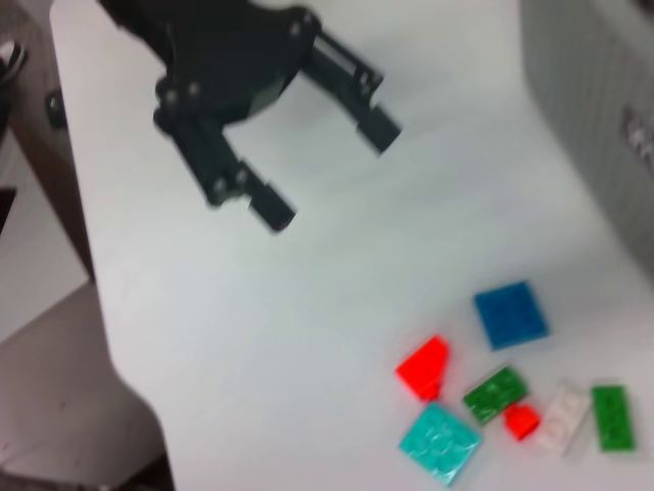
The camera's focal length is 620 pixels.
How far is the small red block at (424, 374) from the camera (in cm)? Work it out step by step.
Actual span ≈ 2.6 cm
Endpoints: (410, 388), (448, 353)
Span in the image = sqrt((448 - 410)^2 + (388 - 353)^2) = 52 px
Depth = focal length * actual span / span in the image = 620 * 2.6 / 52 = 31.0 cm
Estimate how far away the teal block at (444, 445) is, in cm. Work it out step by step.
Actual span ≈ 2.9 cm
Endpoints: (415, 424), (465, 461)
Span in the image = sqrt((465 - 415)^2 + (461 - 424)^2) = 62 px
Depth = focal length * actual span / span in the image = 620 * 2.9 / 62 = 29.0 cm
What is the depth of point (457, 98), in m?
0.404
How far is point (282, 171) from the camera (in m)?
0.416
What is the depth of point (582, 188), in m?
0.354
